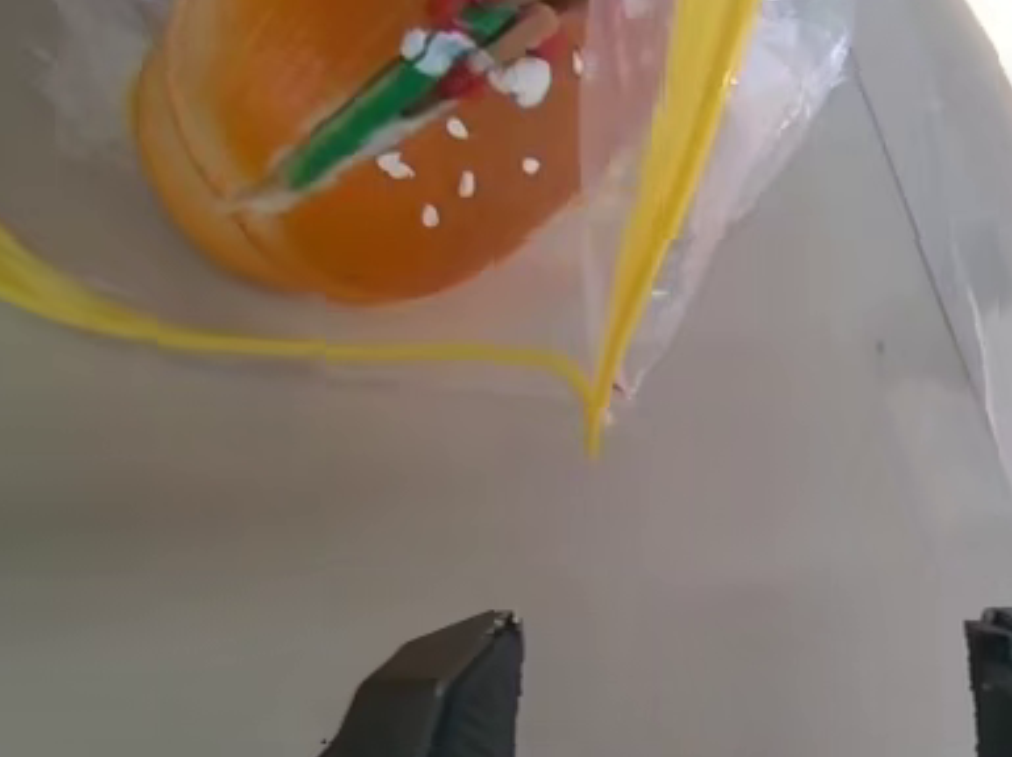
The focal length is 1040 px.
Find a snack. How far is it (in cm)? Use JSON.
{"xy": [361, 85], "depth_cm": 10.6}
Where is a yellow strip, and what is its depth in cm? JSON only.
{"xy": [695, 48], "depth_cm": 10.4}
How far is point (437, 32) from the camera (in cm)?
10.7
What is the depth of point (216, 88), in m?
0.11
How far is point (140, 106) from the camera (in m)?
0.12
